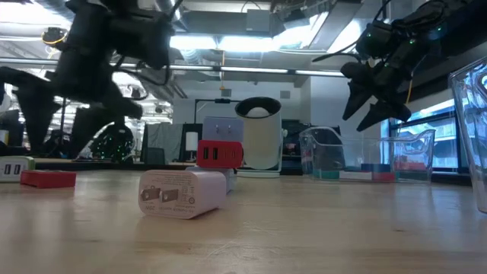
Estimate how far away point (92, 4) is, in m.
0.335
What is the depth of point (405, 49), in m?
0.491
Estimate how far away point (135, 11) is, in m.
0.341
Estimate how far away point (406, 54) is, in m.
0.487
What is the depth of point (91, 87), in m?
0.338
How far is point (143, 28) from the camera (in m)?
0.316
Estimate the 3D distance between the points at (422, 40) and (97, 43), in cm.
56.5
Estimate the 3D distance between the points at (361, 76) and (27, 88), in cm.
52.9
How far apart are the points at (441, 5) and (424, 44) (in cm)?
6.7
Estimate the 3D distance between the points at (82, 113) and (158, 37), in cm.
13.9
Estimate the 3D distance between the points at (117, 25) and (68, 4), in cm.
9.6
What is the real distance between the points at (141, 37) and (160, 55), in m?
0.036
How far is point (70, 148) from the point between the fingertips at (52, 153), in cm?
3.3
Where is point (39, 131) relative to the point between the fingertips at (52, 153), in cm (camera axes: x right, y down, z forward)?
-1.9, -3.0, 0.0
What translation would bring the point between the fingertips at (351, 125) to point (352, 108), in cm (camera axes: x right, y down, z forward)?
-1.1, -3.3, -3.2
